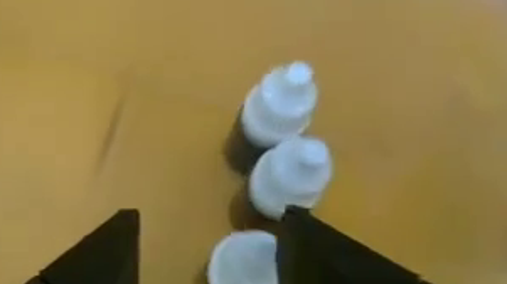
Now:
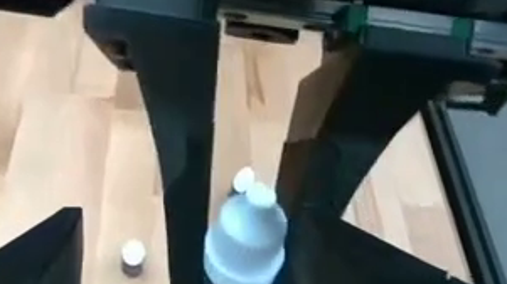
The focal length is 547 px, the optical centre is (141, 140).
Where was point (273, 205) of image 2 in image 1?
moved
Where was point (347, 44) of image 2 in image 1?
moved
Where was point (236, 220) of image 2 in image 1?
moved
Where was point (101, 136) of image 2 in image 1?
out of view
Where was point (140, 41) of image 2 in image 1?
moved
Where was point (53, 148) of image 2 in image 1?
out of view
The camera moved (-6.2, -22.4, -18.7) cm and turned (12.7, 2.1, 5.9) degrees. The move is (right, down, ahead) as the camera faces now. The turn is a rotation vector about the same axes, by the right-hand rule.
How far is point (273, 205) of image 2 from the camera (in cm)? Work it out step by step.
Match in image 1: it moved, so can't triangulate
Depth ≈ 12.1 cm
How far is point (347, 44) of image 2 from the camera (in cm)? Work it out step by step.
Match in image 1: it moved, so can't triangulate
Depth ≈ 12.5 cm
